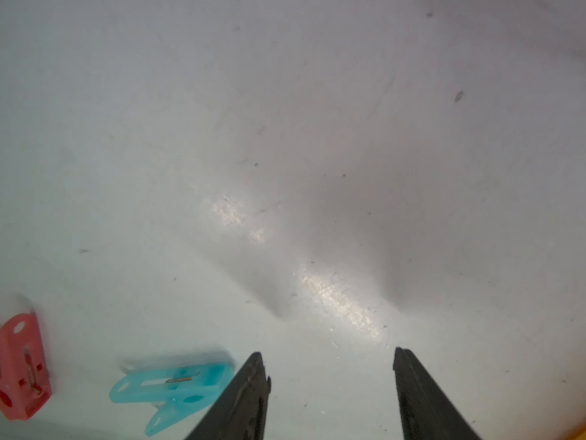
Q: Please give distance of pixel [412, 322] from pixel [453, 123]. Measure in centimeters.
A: 7.8
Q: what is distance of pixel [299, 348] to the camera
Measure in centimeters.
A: 11.6
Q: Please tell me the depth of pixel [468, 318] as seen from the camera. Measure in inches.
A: 4.0
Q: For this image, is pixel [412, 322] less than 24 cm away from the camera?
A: Yes.
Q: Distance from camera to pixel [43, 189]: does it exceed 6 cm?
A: Yes.
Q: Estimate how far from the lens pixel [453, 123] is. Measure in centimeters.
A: 7.4
